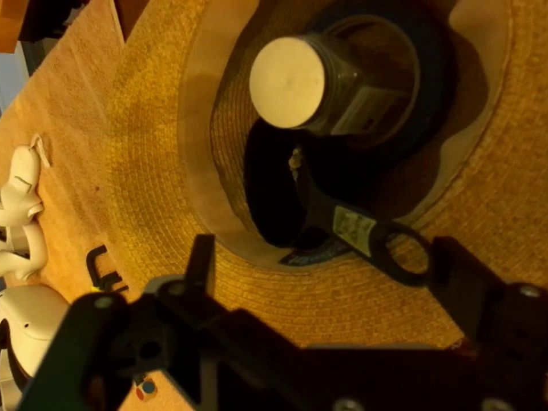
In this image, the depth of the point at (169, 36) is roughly 0.263 m.
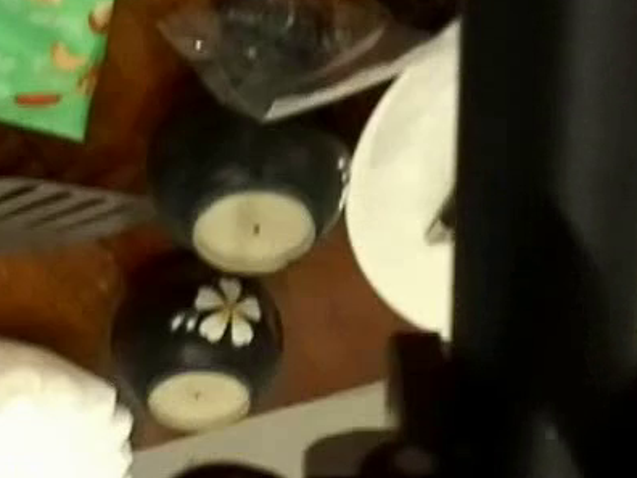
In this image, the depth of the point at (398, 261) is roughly 0.446 m.
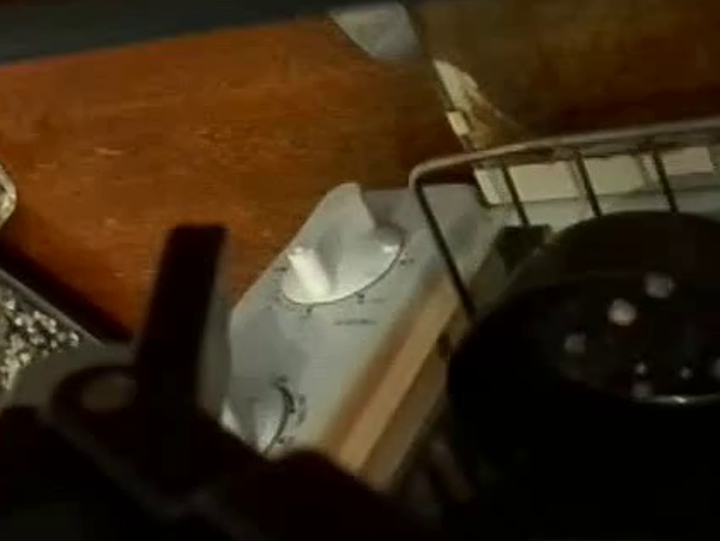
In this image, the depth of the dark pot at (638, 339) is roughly 0.316 m.
